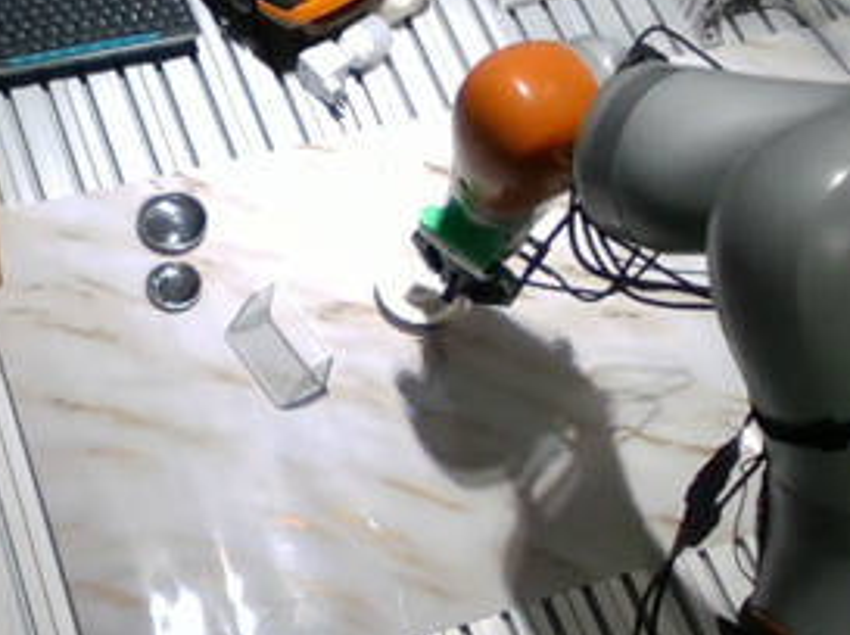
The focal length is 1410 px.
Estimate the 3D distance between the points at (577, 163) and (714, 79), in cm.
11.6
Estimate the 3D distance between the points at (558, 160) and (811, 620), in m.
0.430
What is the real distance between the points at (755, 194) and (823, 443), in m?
0.169
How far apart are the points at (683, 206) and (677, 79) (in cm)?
9.4
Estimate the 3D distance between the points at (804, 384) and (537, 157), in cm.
36.8
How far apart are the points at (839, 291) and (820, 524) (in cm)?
18.1
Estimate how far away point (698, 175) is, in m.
0.967
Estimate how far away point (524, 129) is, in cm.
113.2
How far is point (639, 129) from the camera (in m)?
0.989
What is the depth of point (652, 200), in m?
0.987
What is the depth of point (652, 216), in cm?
99.6
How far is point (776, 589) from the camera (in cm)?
96.3
